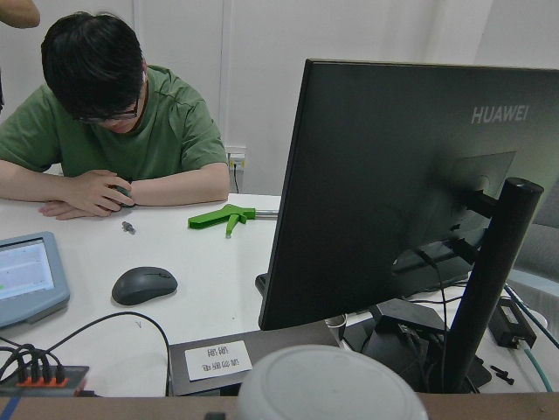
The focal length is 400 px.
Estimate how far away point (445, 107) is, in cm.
41.6
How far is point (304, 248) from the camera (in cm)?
43.5
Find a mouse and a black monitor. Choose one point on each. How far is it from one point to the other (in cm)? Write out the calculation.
Mouse: pixel (141, 284), depth ~ 69.1 cm
Black monitor: pixel (404, 148), depth ~ 41.6 cm
Offset in the image plane ~ 41.4 cm
Depth offset = 69.1 - 41.6 = 27.5 cm
Total distance = sqrt(offset in the image plane**2 + depth offset**2) = sqrt(41.4**2 + 27.5**2) = 49.7 cm
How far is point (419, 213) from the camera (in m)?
0.487
